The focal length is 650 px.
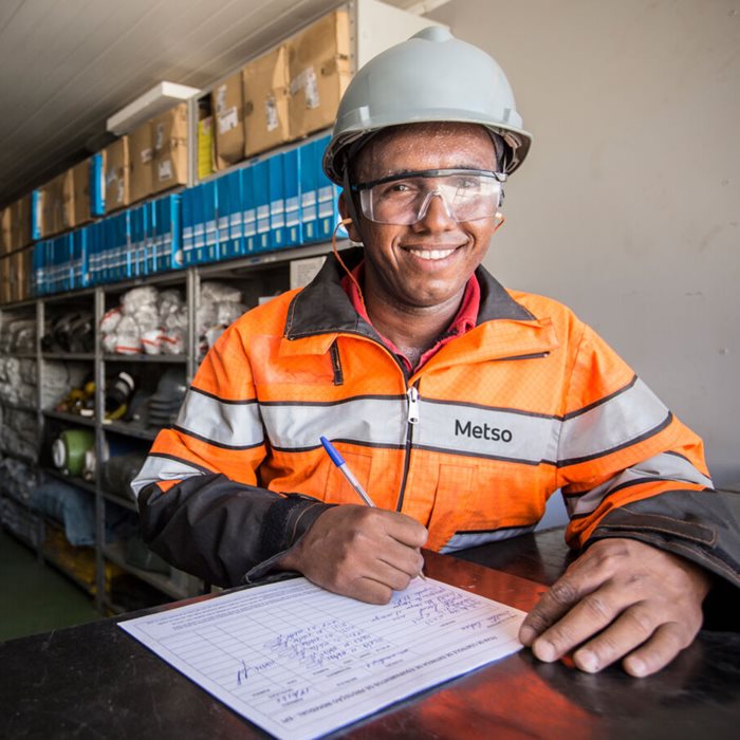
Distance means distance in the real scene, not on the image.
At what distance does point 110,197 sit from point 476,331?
3.18m

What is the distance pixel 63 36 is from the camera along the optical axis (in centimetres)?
311

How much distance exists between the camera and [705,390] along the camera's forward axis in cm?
187

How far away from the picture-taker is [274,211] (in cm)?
250

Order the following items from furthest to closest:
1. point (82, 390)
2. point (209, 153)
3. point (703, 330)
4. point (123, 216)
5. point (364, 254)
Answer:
point (82, 390) → point (123, 216) → point (209, 153) → point (703, 330) → point (364, 254)

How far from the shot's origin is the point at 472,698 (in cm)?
56

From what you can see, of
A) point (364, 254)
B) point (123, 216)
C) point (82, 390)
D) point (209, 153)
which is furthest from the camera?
point (82, 390)

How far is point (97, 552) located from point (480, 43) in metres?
3.37

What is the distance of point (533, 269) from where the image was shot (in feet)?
7.69

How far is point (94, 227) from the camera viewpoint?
393 centimetres

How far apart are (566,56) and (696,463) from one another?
1648 mm

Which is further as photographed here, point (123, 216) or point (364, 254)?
point (123, 216)

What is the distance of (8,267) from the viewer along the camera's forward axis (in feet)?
17.7

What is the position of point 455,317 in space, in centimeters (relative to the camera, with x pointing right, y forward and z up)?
(18, 134, 11)

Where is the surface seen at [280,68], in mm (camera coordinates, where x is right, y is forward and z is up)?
(-331, 2410, 1117)

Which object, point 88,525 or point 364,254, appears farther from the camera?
point 88,525

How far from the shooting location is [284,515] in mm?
980

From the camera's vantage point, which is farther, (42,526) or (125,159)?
(42,526)

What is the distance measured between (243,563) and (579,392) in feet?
2.23

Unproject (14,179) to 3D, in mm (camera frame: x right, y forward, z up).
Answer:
(-3193, 5844, 1713)

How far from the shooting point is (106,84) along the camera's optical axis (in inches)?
144

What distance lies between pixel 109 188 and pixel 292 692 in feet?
12.2

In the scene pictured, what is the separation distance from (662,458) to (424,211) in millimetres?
576
